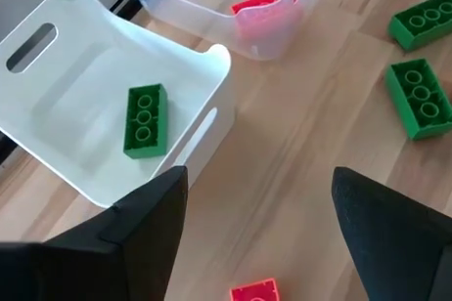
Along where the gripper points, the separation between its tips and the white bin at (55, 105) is 0.221 m.
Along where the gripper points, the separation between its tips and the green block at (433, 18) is 0.216 m.
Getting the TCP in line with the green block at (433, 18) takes 0.174 m to the right and 0.052 m up.
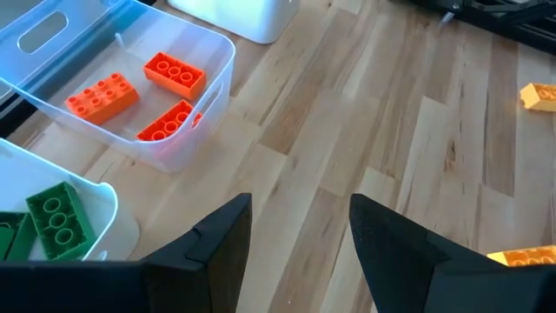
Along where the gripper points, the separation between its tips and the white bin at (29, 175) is 0.156 m.
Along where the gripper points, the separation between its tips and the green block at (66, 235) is 0.107 m.
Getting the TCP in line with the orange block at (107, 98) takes 0.198 m to the left and 0.014 m up.
